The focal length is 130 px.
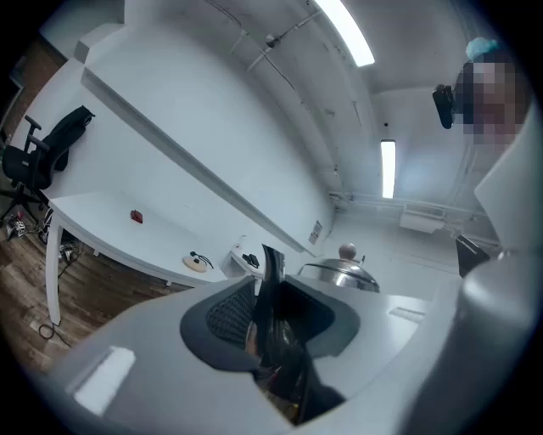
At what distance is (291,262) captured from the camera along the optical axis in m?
2.89

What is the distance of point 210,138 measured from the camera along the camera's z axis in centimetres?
124.8

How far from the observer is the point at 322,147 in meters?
2.19

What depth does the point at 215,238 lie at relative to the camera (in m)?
1.65

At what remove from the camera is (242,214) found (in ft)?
6.09

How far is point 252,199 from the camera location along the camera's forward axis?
5.779 feet

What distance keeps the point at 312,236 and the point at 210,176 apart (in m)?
2.58

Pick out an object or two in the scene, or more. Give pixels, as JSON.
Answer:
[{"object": "dark spout", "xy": [274, 314]}]

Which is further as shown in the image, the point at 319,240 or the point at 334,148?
the point at 319,240

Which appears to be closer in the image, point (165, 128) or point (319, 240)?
point (165, 128)

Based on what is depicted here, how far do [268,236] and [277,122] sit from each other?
1.95 metres

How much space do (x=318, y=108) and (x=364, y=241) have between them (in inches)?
125.13

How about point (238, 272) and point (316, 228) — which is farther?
point (316, 228)

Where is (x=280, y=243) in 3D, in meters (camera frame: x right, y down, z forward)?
(0.178, 0.547, 2.520)

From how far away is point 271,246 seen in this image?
237.3 cm

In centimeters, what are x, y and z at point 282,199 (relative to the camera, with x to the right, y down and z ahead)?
(19.5, -28.8, 215.9)

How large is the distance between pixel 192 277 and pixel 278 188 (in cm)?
177.1

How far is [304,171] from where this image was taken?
2.42 meters
